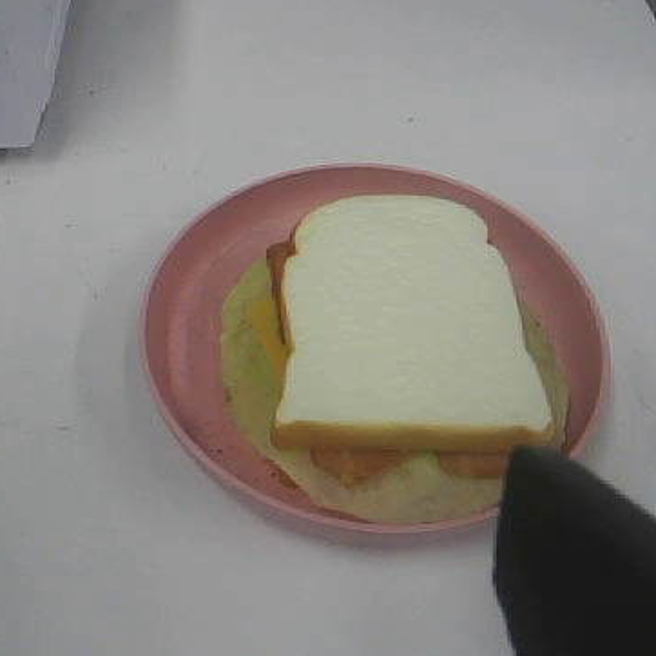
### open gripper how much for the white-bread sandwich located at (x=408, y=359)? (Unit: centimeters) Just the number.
10.2

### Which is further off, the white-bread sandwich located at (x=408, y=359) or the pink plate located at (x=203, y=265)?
pink plate

